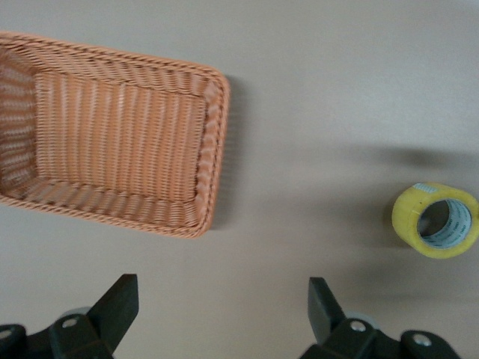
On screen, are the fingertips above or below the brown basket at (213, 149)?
Below.

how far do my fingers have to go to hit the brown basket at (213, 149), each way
Left 0.029 m, up 0.086 m, forward 0.249 m.

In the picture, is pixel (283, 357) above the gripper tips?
No.

